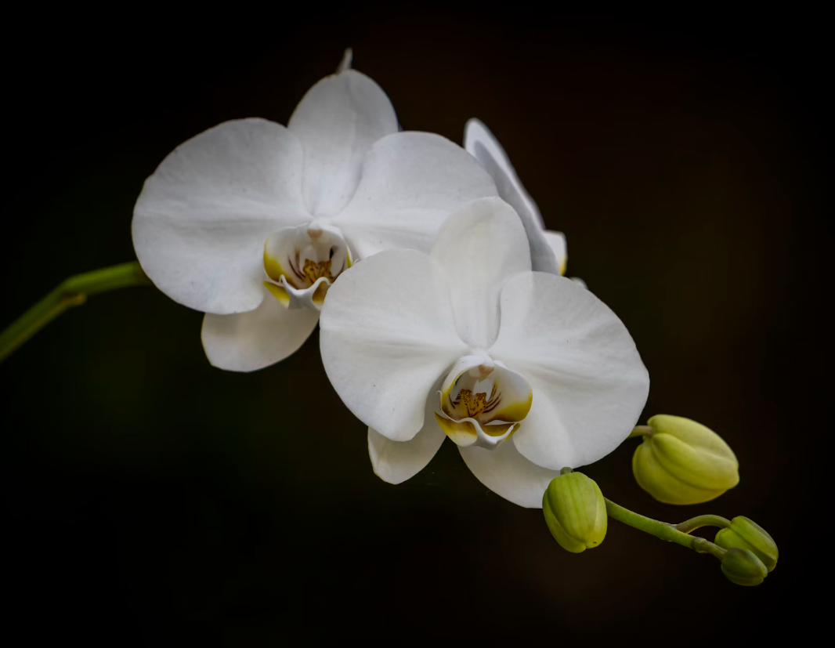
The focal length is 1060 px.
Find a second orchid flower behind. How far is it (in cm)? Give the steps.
Location: (293, 214)
Endpoints: (155, 284), (439, 136)
Size in pixels = √((439 − 155)² + (284 − 136)²) = 320 px
Physical size ≈ 9.1 cm
Distance from the camera = focal length × physical size / size in pixels = 1060 × 9.1 / 320 = 30.1 cm
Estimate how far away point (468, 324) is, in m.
0.286
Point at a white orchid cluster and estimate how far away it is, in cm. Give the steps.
Location: (395, 287)
Endpoints: (175, 153), (630, 428)
Size in pixels = √((630 − 175)² + (428 − 153)²) = 532 px
Physical size ≈ 14.6 cm
Distance from the camera = focal length × physical size / size in pixels = 1060 × 14.6 / 532 = 29.1 cm
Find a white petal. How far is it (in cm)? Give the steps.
Location: (570, 371)
Endpoints: (539, 272), (597, 459)
Size in pixels = √((597 − 539)² + (459 − 272)²) = 196 px
Physical size ≈ 5.2 cm
Distance from the camera = focal length × physical size / size in pixels = 1060 × 5.2 / 196 = 28.1 cm
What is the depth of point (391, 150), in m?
0.303
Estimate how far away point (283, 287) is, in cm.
29.3
